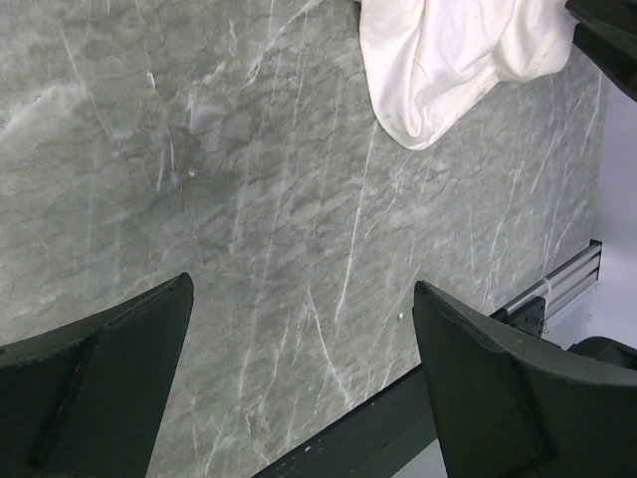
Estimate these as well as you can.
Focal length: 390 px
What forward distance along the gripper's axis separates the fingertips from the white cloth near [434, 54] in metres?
about 0.221 m
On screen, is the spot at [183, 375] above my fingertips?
no
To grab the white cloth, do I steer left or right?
right
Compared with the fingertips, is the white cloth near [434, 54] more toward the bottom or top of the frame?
top
